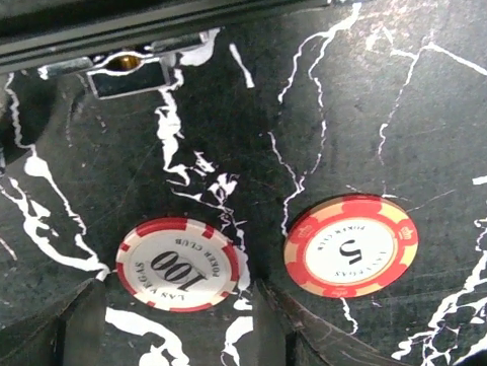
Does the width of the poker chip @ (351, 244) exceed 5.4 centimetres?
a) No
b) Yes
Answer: a
